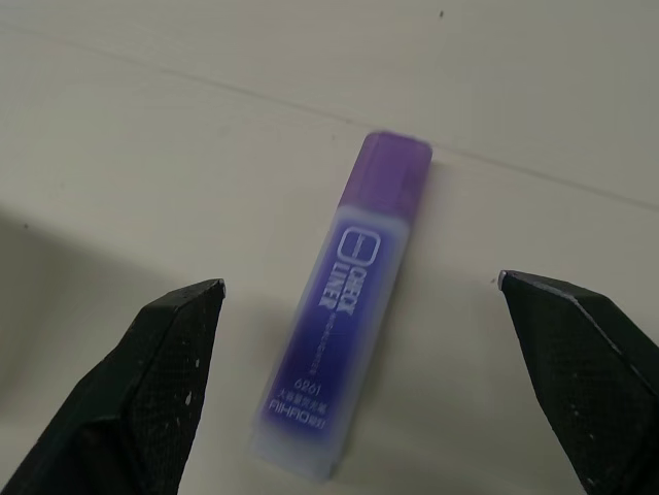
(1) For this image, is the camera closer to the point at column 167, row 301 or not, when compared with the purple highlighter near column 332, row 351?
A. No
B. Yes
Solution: B
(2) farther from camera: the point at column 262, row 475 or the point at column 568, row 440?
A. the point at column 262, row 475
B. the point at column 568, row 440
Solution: A
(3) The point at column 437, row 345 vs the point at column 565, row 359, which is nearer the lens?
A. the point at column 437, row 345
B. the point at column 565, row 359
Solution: B
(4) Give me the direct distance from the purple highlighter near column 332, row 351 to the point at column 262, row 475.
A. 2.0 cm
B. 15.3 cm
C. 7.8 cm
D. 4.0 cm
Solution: D
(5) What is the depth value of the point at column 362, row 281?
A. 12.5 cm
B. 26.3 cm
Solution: A
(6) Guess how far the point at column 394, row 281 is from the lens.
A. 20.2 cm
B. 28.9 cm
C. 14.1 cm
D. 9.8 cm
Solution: C
